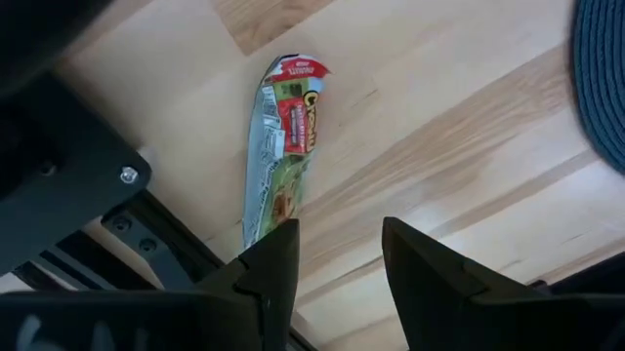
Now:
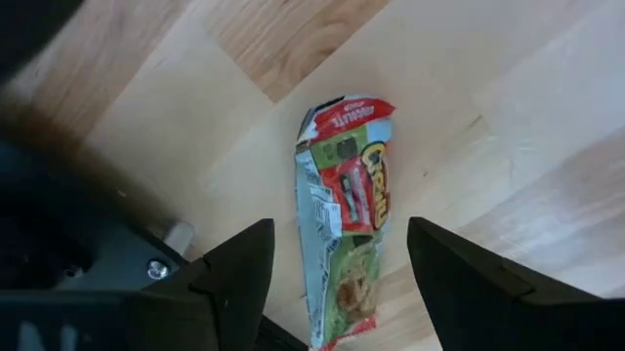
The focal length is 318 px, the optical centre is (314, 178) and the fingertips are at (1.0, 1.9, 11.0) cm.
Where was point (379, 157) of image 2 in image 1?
[314, 102]
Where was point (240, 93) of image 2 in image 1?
[219, 44]
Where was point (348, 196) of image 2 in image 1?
[293, 122]
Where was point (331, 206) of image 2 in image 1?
[278, 132]
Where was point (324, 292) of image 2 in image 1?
[263, 202]
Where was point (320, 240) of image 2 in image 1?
[264, 164]
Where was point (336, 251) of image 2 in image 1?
[276, 169]
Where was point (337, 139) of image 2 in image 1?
[290, 83]
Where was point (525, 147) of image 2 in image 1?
[401, 113]
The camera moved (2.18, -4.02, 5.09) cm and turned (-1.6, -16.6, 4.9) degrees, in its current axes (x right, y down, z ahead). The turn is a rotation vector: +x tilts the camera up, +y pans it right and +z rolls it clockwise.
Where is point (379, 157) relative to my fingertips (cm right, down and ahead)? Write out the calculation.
Same point in image 1: (314, 102)
Lens distortion: small
Corrected for the turn = (314, 102) rotated by (1.6, 16.6, -4.9) degrees = (402, 85)
Disparity in y = 85 − 157 = -72 px
Pixels from centre = 85 − 178 = -93 px
Depth = (focal length × move down − pixels from centre × move ahead) / disparity = (318 × (-4.02) − (-93) × 5.09) / (-72) = (-1278.36 − (-473.37)) / (-72) = -804.99 / (-72) = 11.2 cm
Right of the camera = (x − centre x) × depth / focal length = (379 − 314) × 11.2 / 318 = 2.3 cm
Down from the camera = (y − centre y) × depth / focal length = (157 − 178) × 11.2 / 318 = -0.7 cm
From the fingertips = (right, down, depth) − fingertips = (2.3, -0.7, 11.2) − (1.0, 1.9, 11.0) = (1.3, -2.6, 0.2) cm
Between the fingers? no
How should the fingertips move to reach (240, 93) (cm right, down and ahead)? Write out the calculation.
Same point in image 1: (219, 44)
Lens distortion: small
Corrected for the turn = (219, 44) rotated by (1.6, 16.6, -4.9) degrees = (302, 44)
Disparity in x = 302 − 240 = 62 px
Pixels from centre = 302 − 314 = -12 px
Depth = (focal length × move right − pixels from centre × move ahead) / disparity = (318 × 2.18 − (-12) × 5.09) / 62 = (693.24 − (-61.08)) / 62 = 754.32 / 62 = 12.2 cm
Right of the camera = (x − centre x) × depth / focal length = (240 − 314) × 12.2 / 318 = -2.8 cm
Down from the camera = (y − centre y) × depth / focal length = (93 − 178) × 12.2 / 318 = -3.3 cm
From the fingertips = (right, down, depth) − fingertips = (-2.8, -3.3, 12.2) − (1.0, 1.9, 11.0) = (-3.8, -5.2, 1.2) cm
Between the fingers? no
